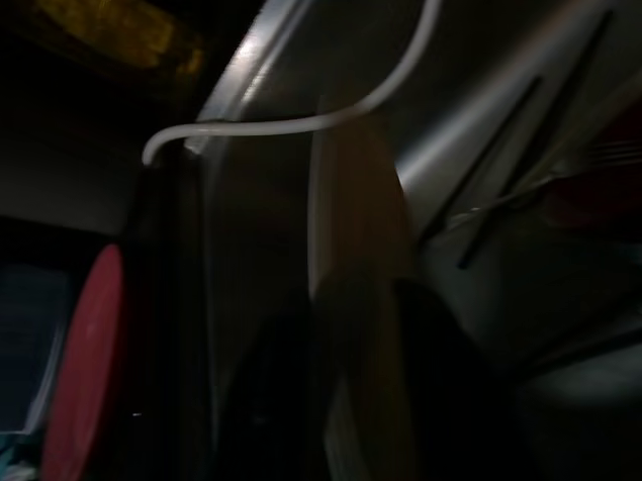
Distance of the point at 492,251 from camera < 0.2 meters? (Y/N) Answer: N
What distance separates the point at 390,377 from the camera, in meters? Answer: 0.085
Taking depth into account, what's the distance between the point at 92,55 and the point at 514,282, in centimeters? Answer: 39.3
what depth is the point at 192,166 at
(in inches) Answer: 14.3
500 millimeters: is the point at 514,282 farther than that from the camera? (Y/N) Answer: N
